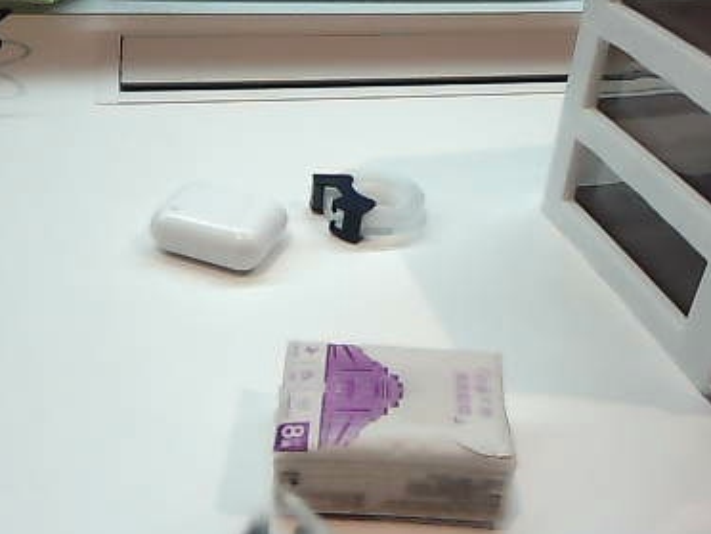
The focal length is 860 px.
how far away is the point at 624,467 from the dark clip @ 367,207
A rough figure will do. -> approximately 6 inches
Between the point at 255,525 and the point at 299,25, how far is it? A rough figure will do. -> approximately 18 inches
Give me the range from the camera to the point at 692,31. A rough figure will do. -> approximately 13 inches
Find the depth of the point at 299,25. A rough figure will do. -> approximately 25 inches
